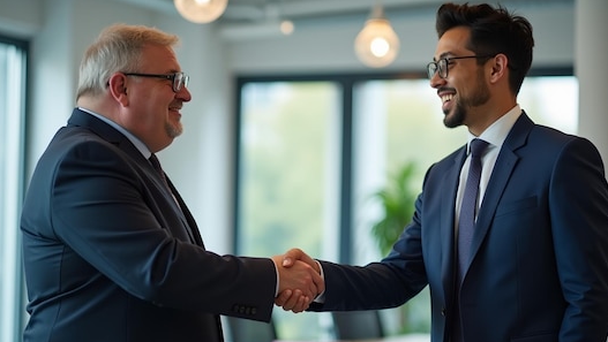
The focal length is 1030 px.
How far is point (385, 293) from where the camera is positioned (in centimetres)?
346

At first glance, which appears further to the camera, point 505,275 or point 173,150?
point 173,150

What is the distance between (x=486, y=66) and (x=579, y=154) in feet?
1.50

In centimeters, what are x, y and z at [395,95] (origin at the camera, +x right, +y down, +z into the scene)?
(84, -70, 946)

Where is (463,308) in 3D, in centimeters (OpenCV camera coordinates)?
(46, 40, 297)

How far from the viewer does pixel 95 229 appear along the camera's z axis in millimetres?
2598

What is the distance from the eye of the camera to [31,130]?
26.6ft

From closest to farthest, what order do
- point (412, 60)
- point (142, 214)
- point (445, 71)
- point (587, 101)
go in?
1. point (142, 214)
2. point (445, 71)
3. point (587, 101)
4. point (412, 60)

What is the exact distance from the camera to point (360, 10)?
8.51 m

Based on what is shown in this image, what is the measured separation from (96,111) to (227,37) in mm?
5923

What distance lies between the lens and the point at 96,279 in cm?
268

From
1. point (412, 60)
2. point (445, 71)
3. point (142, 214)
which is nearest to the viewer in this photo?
point (142, 214)

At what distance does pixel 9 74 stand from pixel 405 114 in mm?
3526

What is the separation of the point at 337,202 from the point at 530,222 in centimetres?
674

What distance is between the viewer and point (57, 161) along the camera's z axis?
8.79 feet

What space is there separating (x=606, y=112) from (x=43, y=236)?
348cm

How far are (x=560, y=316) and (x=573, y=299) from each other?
0.30ft

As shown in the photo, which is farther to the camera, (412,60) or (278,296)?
(412,60)

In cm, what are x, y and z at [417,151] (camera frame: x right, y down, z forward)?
(103, -18, 942)

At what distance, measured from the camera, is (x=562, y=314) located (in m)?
2.90

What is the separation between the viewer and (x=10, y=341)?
8034 millimetres

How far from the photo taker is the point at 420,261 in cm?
350

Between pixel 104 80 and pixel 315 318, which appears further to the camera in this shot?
pixel 315 318
